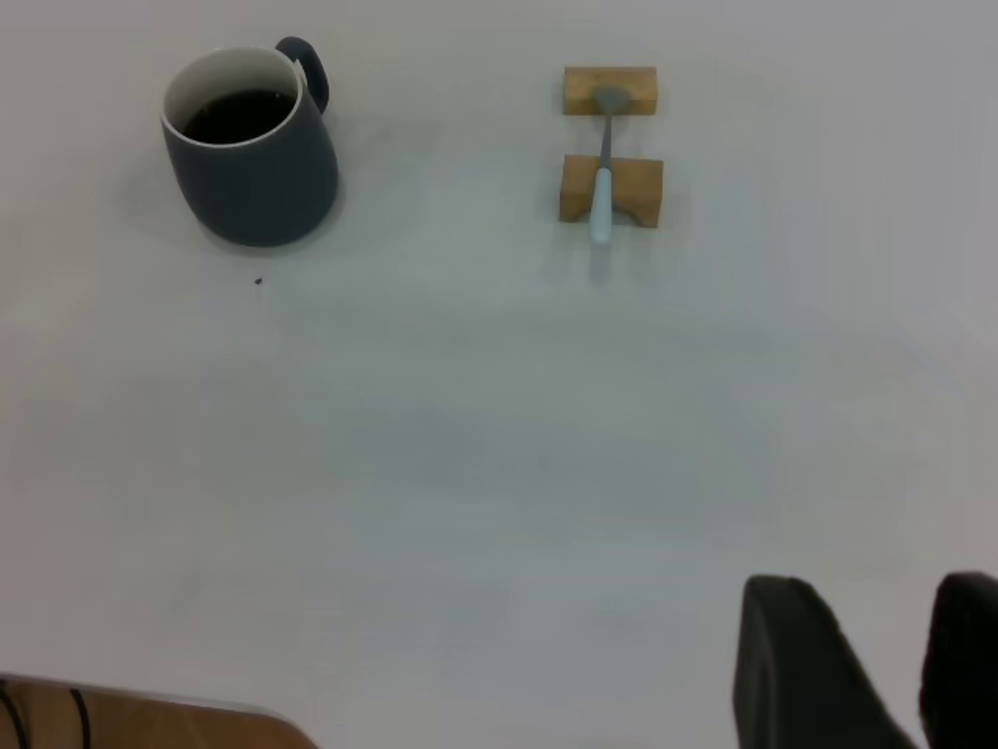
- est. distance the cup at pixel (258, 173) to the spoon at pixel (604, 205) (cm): 20.2
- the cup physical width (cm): 9.1
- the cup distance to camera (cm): 54.1
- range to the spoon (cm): 56.9
